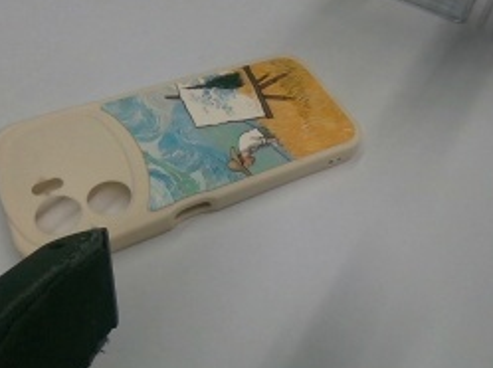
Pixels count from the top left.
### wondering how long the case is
About 16.9 cm.

